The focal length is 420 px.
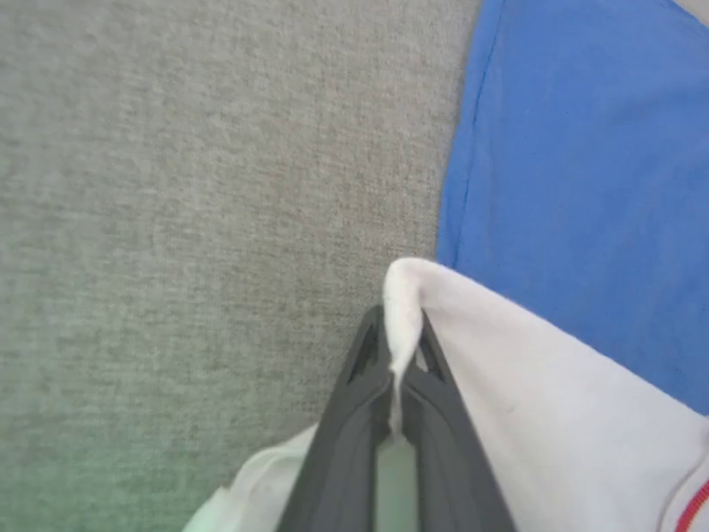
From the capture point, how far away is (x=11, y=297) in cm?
8.2

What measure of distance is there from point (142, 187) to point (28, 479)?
57 mm

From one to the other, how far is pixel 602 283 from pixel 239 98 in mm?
121

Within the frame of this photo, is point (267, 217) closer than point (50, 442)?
No

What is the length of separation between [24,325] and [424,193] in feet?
0.30

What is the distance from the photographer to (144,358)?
87 millimetres

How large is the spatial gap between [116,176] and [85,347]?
0.03 meters

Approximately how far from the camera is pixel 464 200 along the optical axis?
0.12 metres

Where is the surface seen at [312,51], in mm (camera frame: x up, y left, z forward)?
(59, 12, 118)

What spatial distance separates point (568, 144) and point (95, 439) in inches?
6.12

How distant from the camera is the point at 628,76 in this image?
0.16 metres

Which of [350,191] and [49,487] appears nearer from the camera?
[49,487]

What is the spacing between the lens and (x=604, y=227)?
0.14 meters

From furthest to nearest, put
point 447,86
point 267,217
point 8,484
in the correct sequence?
1. point 447,86
2. point 267,217
3. point 8,484

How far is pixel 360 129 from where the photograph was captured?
0.380 ft

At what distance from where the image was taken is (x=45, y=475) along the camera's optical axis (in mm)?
78

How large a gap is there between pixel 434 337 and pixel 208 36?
9.2 centimetres

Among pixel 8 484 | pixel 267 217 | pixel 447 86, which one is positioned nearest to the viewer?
pixel 8 484

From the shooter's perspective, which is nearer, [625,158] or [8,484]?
[8,484]

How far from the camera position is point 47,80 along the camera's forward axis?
9.3cm

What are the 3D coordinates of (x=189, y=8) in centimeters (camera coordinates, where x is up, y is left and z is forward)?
(6.4, 4.1, 10.9)

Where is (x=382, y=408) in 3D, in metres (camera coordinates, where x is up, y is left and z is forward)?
(-0.025, -0.005, 0.076)

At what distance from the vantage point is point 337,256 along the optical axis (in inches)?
4.10
